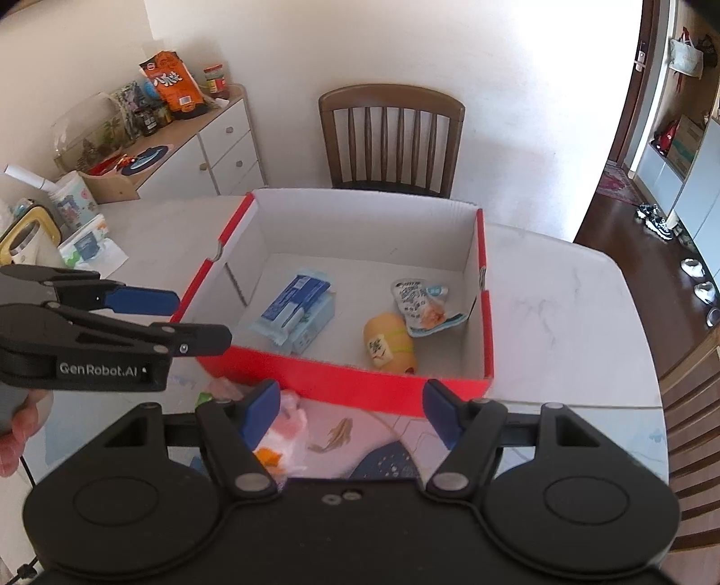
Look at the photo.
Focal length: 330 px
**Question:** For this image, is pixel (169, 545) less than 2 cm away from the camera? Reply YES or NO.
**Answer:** NO

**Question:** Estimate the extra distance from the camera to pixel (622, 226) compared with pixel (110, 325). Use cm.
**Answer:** around 155.2 cm

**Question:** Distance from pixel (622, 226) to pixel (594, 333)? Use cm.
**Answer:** around 207.3 cm

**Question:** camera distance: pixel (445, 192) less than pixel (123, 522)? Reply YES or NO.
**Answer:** NO

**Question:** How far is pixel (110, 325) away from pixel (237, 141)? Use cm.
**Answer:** around 111.0 cm

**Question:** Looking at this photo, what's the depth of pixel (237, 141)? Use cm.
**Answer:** around 101.7 cm

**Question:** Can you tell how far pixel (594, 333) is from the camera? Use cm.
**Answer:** around 36.4 cm

